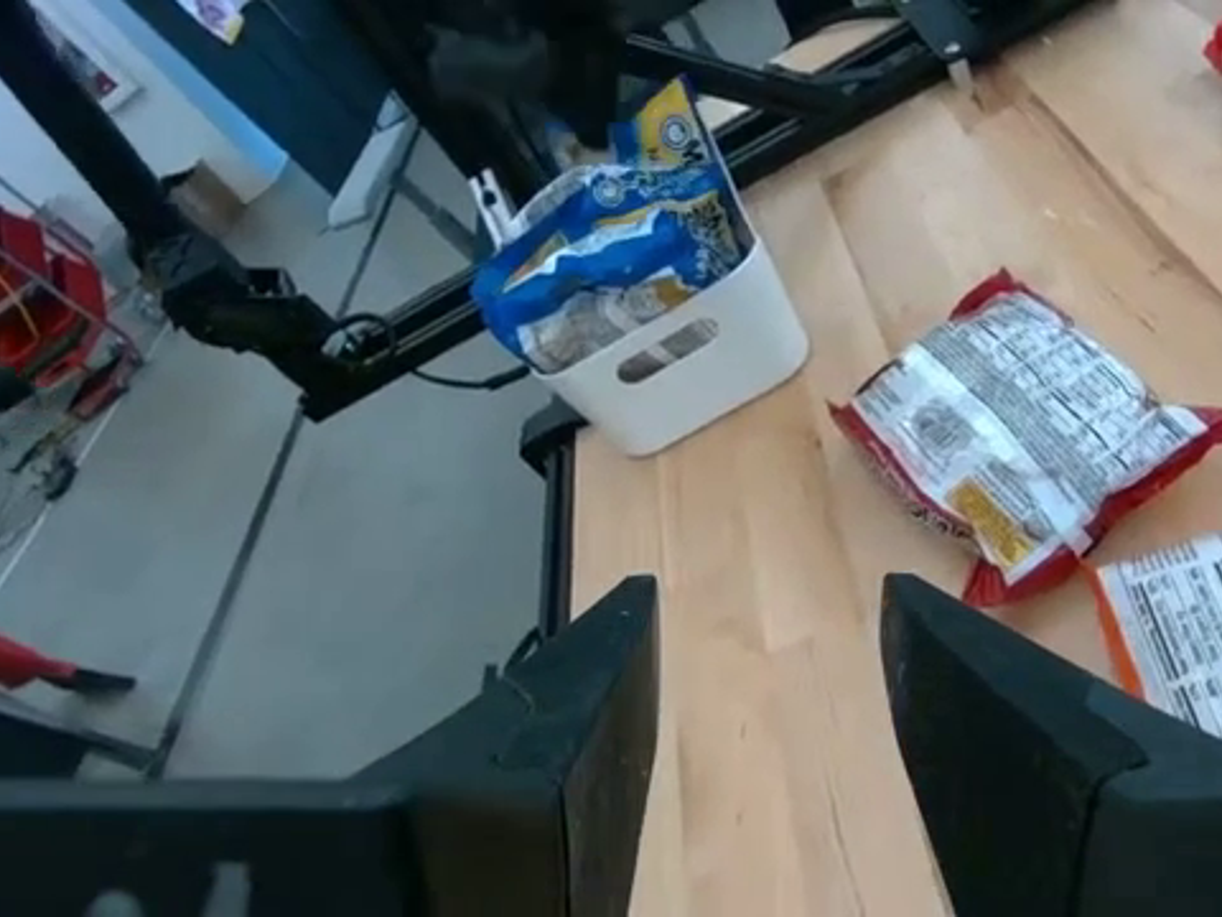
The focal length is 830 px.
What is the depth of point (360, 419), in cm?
261.3
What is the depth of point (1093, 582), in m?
0.28
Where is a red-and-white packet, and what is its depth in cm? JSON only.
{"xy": [1009, 429], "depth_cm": 30.9}
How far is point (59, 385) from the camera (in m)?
3.92
